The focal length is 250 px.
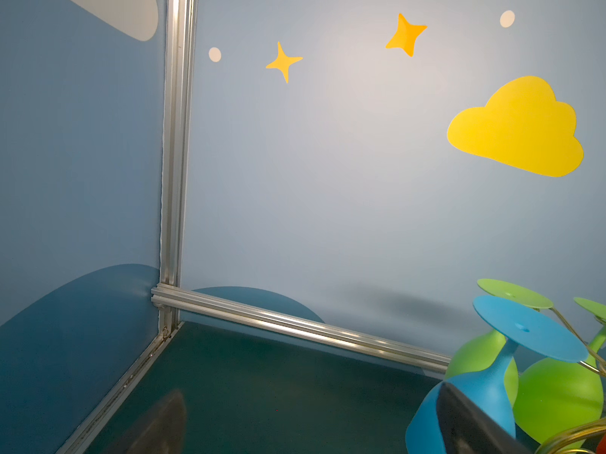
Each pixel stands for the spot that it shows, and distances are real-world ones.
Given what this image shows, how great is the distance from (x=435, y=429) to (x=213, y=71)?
58.9cm

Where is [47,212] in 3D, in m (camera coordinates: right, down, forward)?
(-0.296, -0.015, 0.306)

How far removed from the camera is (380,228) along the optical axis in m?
0.520

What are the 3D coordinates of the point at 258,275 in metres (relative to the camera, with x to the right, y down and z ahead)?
(-0.100, 0.106, 0.571)

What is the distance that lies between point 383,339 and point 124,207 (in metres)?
0.561

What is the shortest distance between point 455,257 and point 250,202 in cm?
43.9

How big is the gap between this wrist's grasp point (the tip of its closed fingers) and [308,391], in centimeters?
46.6

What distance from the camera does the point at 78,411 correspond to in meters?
0.375

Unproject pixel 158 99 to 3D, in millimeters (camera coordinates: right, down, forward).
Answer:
(-244, -198, 460)

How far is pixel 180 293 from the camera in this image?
0.544 meters

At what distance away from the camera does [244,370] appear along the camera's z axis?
1.629 ft

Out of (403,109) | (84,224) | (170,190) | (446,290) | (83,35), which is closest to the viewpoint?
(83,35)

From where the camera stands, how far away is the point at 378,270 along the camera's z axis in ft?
1.788

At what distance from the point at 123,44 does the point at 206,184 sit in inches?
8.59

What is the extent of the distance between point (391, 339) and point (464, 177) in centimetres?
36.9

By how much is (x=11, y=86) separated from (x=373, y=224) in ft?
1.657

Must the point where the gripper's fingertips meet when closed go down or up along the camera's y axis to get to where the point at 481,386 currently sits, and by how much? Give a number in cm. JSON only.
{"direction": "down", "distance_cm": 7.3}

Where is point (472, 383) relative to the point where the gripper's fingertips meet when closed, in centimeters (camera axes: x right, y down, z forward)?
(15.4, 7.4, 12.9)

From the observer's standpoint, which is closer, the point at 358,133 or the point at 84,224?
the point at 84,224

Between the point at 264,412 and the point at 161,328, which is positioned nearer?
the point at 264,412

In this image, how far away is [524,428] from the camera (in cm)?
29.6

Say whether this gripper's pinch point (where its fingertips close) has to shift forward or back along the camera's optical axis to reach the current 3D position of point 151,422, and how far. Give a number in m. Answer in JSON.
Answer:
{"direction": "back", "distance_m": 0.017}

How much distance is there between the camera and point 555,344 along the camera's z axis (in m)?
0.178

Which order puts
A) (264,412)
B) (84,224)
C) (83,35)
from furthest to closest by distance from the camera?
1. (264,412)
2. (84,224)
3. (83,35)

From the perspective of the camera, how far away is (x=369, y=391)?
513 millimetres

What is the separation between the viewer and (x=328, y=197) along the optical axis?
51.3 cm
